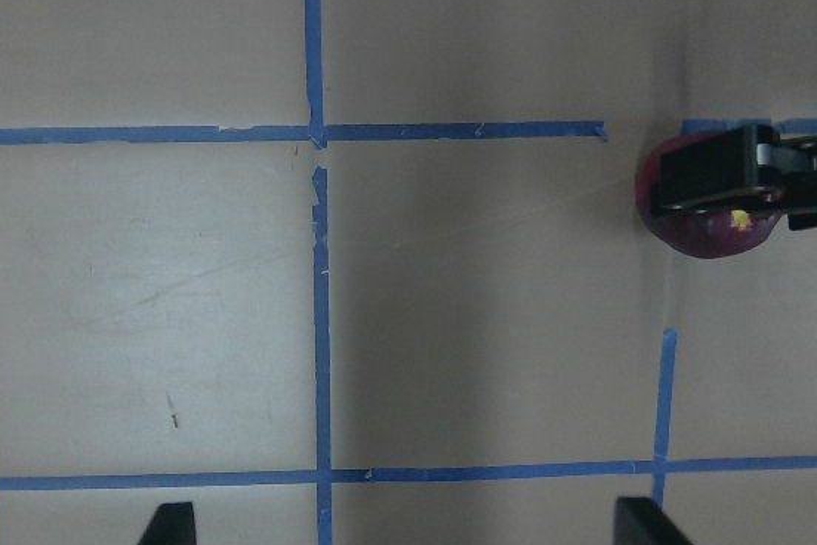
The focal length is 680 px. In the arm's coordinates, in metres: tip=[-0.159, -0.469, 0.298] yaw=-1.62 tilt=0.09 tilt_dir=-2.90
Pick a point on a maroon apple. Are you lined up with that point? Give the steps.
Maroon apple: pixel (706, 224)
Going straight down, the gripper lands at: (354, 269)
Gap right in the image ~ 0.199 m
Gap up in the image ~ 0.035 m
Image right, in the arm's axes = (cos(yaw), sin(yaw)) = (cos(-1.62), sin(-1.62)) = (-0.049, -0.999)
Image up, in the arm's axes = (-sin(yaw), cos(yaw)) = (0.999, -0.049)
Move = gap right * image right + gap up * image up = 0.199 * (-0.049, -0.999) + 0.035 * (0.999, -0.049) = (0.025, -0.201) m
Target = tip + move = (-0.159, -0.469) + (0.025, -0.201) = (-0.134, -0.670) m
Distance to move = sqrt(0.025**2 + (-0.201)**2) = 0.203 m
Lined up (within 0.02 m)? 0.203 >= 0.02, so no
